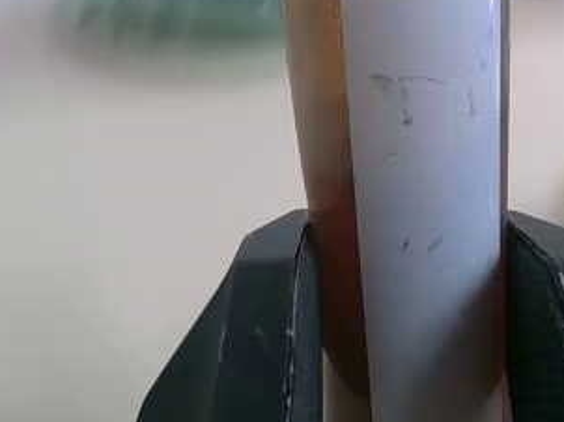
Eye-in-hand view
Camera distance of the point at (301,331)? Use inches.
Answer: 2.9
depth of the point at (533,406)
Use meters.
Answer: 0.076
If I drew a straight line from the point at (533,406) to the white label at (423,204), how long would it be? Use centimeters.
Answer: 2.4
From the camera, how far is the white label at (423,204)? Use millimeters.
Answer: 77
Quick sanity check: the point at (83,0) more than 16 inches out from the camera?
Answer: Yes.
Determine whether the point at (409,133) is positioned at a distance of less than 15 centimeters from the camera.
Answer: Yes.
